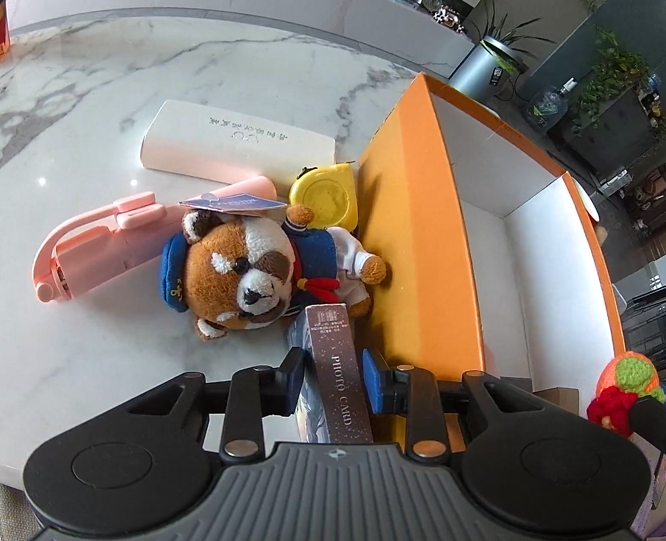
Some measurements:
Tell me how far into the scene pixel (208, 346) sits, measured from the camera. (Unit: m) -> 0.183 meters
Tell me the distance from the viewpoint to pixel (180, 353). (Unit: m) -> 0.174 meters
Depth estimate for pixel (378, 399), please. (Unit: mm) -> 105 millimeters
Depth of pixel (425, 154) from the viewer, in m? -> 0.175 meters
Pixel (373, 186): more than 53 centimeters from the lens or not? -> No
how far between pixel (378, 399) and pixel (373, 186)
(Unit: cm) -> 17.4 centimeters
